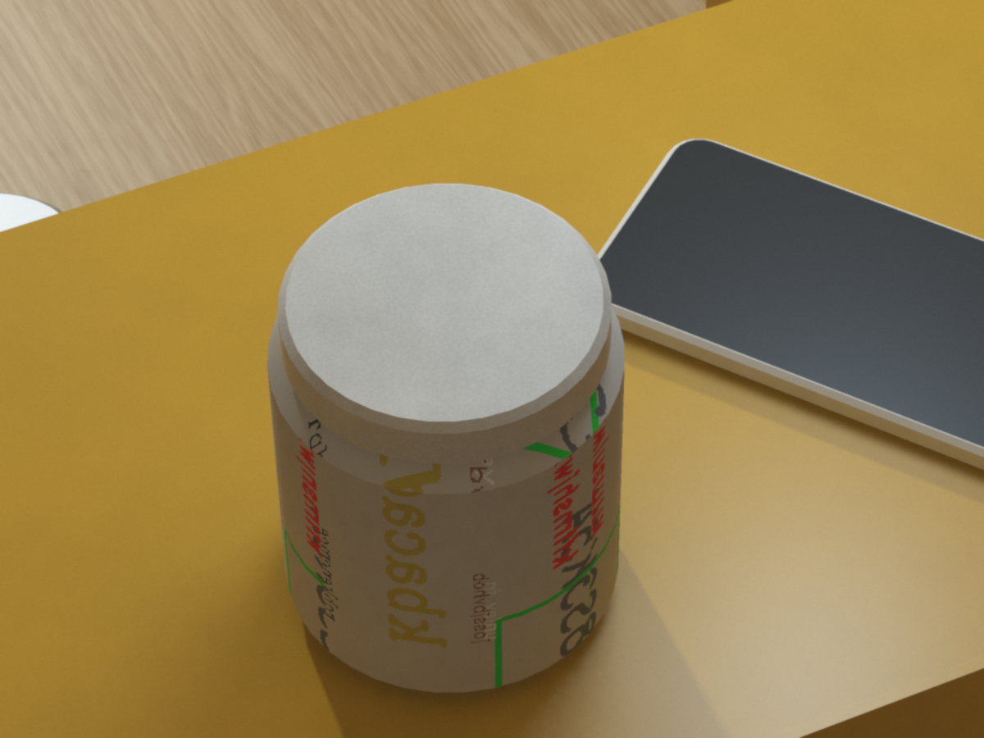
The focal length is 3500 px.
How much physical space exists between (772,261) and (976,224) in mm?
63

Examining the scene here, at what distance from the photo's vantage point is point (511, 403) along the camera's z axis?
0.809 metres

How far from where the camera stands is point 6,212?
1.419 meters

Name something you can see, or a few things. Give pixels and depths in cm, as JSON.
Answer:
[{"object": "jar", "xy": [448, 436], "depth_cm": 80.6}]

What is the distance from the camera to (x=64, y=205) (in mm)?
1469

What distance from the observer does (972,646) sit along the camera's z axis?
893 millimetres

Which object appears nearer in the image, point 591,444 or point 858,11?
point 591,444

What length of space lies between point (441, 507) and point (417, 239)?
68 millimetres

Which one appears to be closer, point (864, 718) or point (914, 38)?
point (864, 718)

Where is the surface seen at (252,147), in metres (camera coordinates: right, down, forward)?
(-0.102, -0.094, 1.490)

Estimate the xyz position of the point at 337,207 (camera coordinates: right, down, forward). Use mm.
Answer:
(-44, -46, 995)

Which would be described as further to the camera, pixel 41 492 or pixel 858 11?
pixel 858 11

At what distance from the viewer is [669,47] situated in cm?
103.5

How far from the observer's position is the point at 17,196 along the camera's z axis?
1425mm

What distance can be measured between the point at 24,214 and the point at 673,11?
311 millimetres

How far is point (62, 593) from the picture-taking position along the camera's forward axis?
2.974 ft

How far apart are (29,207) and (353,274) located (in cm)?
60.7

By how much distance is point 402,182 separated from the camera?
1001 mm
